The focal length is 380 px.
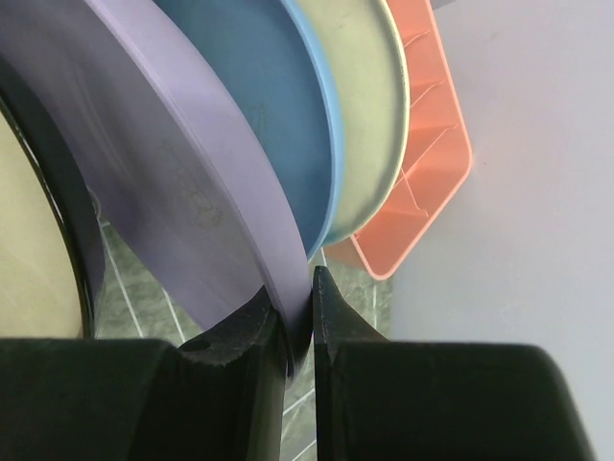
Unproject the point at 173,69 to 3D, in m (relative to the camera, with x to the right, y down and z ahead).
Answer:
(-0.030, -0.033, 0.079)

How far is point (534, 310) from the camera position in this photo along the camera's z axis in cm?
43.8

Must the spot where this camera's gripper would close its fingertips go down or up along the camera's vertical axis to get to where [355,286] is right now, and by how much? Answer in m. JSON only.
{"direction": "down", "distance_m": 0.058}

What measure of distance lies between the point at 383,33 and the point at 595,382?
42.2 centimetres

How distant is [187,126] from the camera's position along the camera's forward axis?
3.08 inches

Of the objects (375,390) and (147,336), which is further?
(147,336)

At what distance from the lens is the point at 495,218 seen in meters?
0.472

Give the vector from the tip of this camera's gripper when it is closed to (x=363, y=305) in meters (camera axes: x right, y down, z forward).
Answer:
(0.071, 0.086, 0.363)

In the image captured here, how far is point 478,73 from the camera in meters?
0.484

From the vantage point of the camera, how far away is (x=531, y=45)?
0.436 meters

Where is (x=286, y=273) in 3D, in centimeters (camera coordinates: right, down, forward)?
(-0.8, 1.2, 10.2)

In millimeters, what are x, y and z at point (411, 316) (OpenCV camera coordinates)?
(143, 131, 560)

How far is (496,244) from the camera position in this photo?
47.1 cm

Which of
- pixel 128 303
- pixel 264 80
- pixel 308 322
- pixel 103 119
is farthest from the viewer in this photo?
pixel 128 303

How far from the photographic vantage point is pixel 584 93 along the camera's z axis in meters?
0.397

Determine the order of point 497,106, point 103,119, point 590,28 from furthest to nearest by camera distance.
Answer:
point 497,106
point 590,28
point 103,119

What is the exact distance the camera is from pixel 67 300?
154 millimetres

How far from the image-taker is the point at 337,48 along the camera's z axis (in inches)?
8.10

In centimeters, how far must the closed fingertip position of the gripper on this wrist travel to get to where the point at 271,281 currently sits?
5.3

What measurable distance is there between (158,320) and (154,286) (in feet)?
0.104

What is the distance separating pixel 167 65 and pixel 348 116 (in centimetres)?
15.1

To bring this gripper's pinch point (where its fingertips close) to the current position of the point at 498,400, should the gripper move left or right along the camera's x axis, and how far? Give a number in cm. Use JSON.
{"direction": "right", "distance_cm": 2.0}

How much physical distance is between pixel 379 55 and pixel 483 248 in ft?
1.173

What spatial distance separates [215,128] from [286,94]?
0.112 m

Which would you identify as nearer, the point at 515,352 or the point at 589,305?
the point at 515,352

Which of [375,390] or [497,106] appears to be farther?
[497,106]

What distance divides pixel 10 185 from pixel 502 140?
1.583 feet
